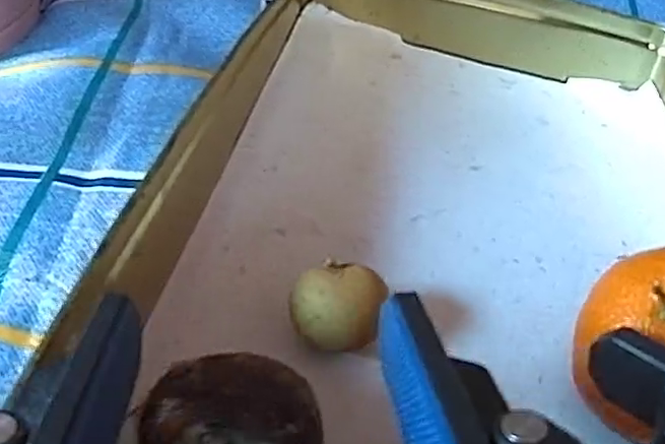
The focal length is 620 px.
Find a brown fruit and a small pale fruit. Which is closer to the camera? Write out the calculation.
Brown fruit: pixel (227, 440), depth ≈ 11.3 cm
Small pale fruit: pixel (337, 302), depth ≈ 15.5 cm
Comparison: 11.3 < 15.5
Closer to the camera: brown fruit
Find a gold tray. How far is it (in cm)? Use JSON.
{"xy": [115, 261], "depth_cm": 14.1}
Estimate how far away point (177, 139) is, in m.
0.171
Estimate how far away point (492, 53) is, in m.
0.296
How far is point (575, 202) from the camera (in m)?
0.220
